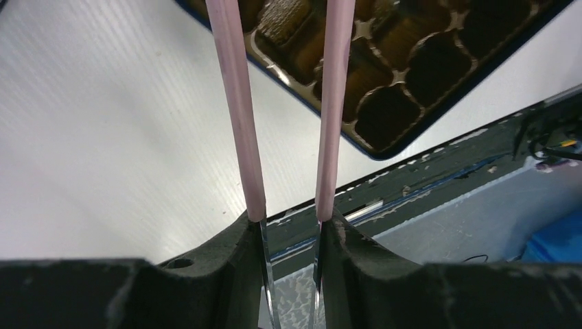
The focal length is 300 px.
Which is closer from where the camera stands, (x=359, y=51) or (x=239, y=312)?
(x=239, y=312)

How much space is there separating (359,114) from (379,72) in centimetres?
2.8

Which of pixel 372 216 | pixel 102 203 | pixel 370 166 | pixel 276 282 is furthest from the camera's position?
pixel 276 282

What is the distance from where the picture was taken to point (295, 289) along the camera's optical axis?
1.389 ft

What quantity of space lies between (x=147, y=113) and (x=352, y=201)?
0.227 meters

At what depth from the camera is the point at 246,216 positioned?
0.370 feet

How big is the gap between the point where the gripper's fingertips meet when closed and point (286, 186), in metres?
0.136

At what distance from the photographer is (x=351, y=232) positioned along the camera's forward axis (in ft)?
0.319

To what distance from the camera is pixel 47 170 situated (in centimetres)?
19.6

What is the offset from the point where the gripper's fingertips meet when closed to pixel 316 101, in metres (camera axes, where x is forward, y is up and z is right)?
(0.019, 0.055, 0.013)

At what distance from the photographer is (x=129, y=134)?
0.199 metres

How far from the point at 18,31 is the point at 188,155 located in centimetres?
11.3

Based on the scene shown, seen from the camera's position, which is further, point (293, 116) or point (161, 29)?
point (293, 116)

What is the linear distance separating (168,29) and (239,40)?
118 millimetres

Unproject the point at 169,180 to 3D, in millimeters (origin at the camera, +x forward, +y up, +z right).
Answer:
(234, -12, -100)

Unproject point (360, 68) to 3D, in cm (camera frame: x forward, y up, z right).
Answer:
(18.2, 6.0, 4.0)

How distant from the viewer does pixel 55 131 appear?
18.2 cm

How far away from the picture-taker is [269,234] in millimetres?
323

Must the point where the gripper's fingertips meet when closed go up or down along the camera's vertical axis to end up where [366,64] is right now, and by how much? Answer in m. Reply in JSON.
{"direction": "up", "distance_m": 0.081}

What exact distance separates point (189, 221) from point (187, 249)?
0.146 feet

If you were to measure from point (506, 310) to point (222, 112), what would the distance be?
0.202 m

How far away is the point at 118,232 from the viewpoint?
0.252 m

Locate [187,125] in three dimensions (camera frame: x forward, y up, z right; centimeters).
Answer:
(20.9, 2.9, -7.7)

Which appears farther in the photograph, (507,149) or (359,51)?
(507,149)

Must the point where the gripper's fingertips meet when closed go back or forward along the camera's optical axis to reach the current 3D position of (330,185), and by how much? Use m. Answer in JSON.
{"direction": "back", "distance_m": 0.049}

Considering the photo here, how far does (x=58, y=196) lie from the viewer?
21.1 centimetres

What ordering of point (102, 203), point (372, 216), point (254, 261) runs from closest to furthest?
point (254, 261)
point (102, 203)
point (372, 216)
